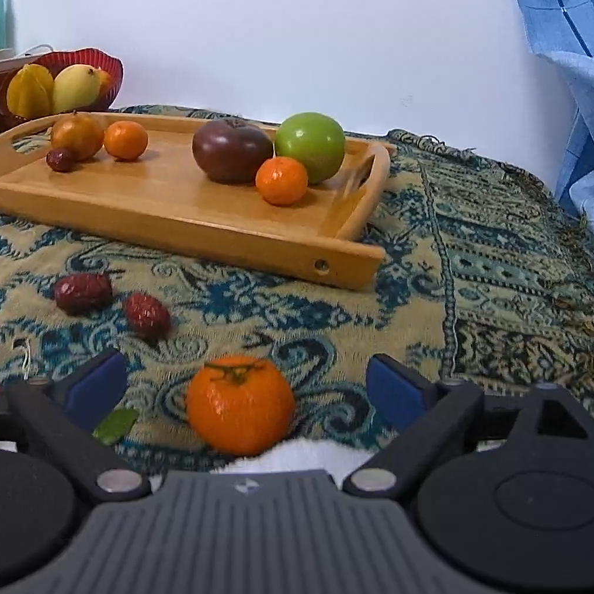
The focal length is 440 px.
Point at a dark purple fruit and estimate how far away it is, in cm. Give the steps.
Position in the image: (229, 148)
Edges: (193, 151), (273, 151)
Span in the image = 273 - 193 = 80 px
Real span ≈ 6.3 cm
Distance = focal length * real span / span in the image = 440 * 6.3 / 80 = 34.6 cm
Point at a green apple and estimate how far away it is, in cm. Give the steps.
Position in the image: (310, 138)
Edges: (285, 120), (340, 167)
Span in the image = sqrt((340 - 285)^2 + (167 - 120)^2) = 72 px
Real span ≈ 5.7 cm
Distance = focal length * real span / span in the image = 440 * 5.7 / 72 = 34.8 cm
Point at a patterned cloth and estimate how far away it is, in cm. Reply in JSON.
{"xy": [492, 291], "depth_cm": 24.3}
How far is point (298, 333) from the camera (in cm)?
20.7
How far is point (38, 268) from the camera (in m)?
0.248
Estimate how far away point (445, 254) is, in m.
0.273
